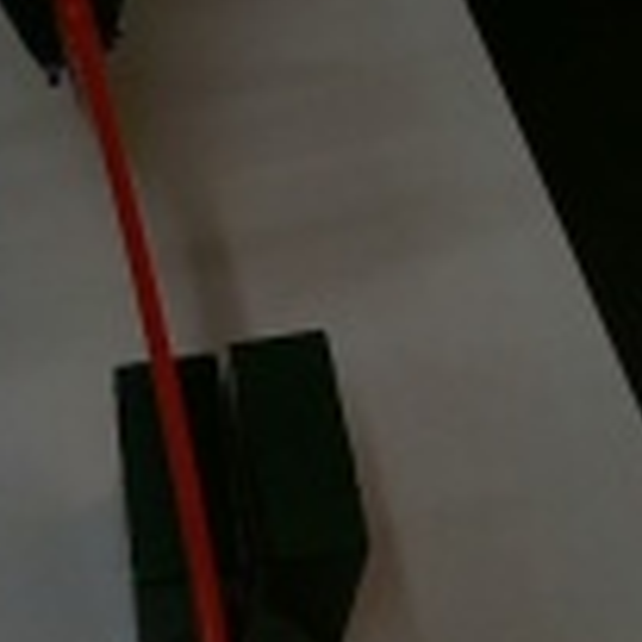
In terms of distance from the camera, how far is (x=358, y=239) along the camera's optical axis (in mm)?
230

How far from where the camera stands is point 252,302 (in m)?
0.219

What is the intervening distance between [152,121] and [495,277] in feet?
0.285

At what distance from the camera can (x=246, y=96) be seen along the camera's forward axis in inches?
9.75

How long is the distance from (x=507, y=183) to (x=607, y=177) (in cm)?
2.6

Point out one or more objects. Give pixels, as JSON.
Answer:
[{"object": "knife", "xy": [140, 252]}, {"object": "dark sushi block", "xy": [271, 451]}]

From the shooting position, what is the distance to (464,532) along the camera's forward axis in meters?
0.197

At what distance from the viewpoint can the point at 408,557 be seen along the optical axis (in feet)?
0.635

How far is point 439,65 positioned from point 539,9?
37 mm

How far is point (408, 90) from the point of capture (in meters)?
0.253

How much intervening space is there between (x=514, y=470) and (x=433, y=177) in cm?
6.2

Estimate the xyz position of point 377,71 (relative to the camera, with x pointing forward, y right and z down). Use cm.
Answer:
(25.5, 1.3, -4.7)

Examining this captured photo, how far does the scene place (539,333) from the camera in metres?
0.222

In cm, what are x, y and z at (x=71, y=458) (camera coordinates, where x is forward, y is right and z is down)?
(19.5, -5.2, 2.1)

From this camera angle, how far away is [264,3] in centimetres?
26.4
